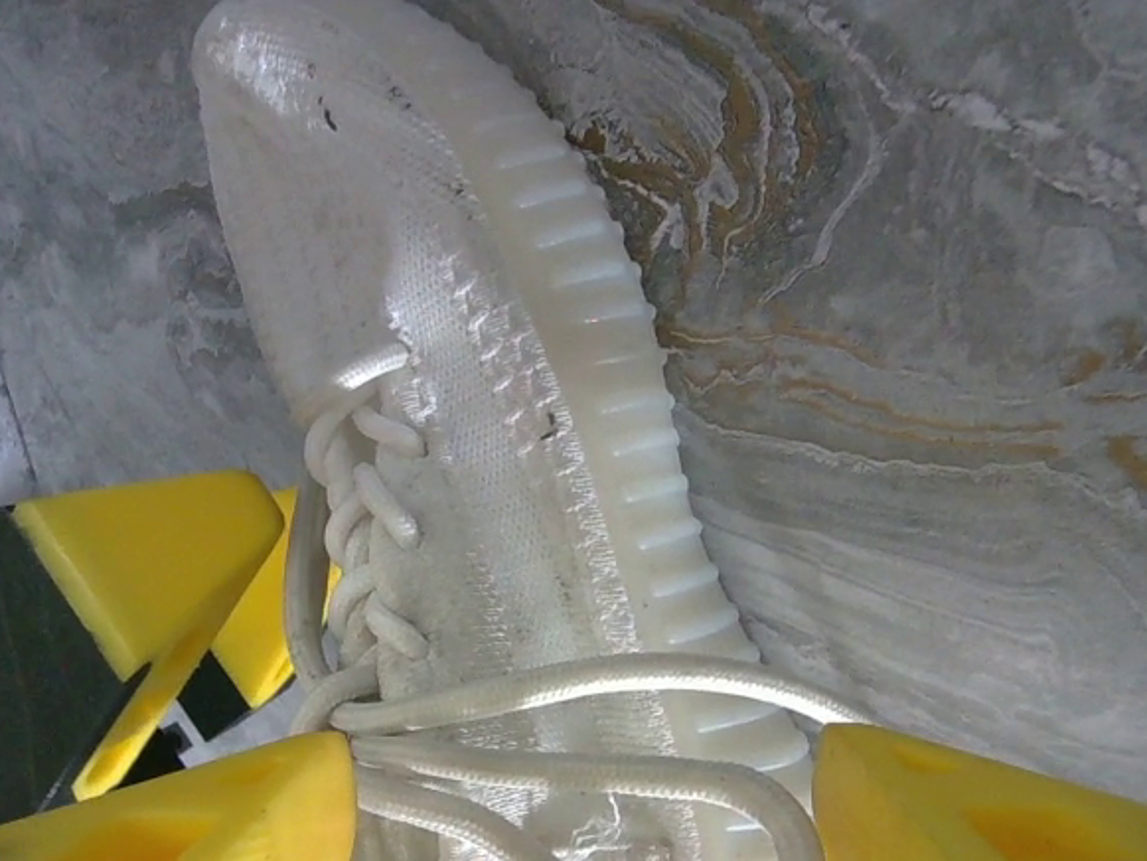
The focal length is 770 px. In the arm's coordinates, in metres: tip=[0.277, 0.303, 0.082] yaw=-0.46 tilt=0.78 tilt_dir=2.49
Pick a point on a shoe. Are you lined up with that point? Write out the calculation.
Shoe: pixel (541, 672)
Going straight down, the gripper lands at: (835, 590)
Offset right in the picture ~ -0.022 m
Offset up in the picture ~ -0.002 m
Picture right, in the arm's axes = (cos(yaw), sin(yaw)) = (cos(-0.46), sin(-0.46)) = (0.896, -0.444)
Picture up, in the arm's axes = (-sin(yaw), cos(yaw)) = (0.444, 0.896)
Move = offset right * picture right + offset up * picture up = -0.022 * (0.896, -0.444) + (-0.002) * (0.444, 0.896) = (-0.021, 0.008) m
Goal = tip + move = (0.277, 0.303) + (-0.021, 0.008) = (0.256, 0.311) m
Length of the move = sqrt((-0.021)**2 + 0.008**2) = 0.022 m
Lined up (within 0.02 m)? 0.022 >= 0.02, so no
